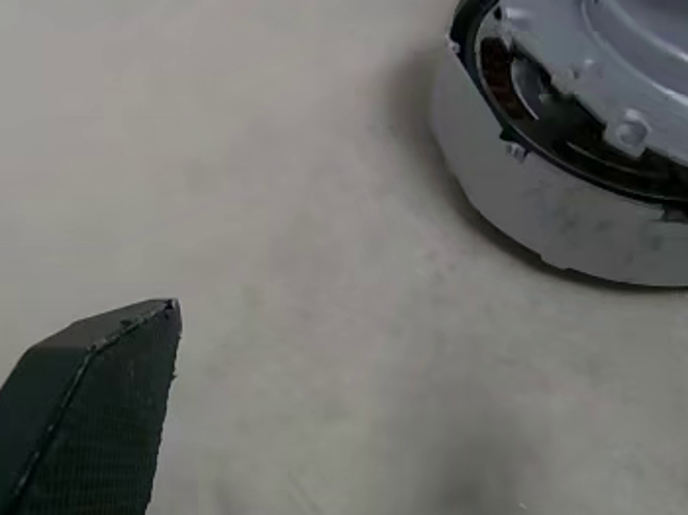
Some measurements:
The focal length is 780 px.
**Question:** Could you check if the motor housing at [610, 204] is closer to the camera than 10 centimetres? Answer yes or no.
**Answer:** No

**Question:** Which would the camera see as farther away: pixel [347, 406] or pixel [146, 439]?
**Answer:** Pixel [347, 406]

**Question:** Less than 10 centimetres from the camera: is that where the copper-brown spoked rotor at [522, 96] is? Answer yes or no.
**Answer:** No

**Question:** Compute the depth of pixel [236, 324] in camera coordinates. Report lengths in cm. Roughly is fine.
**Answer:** Around 16 centimetres

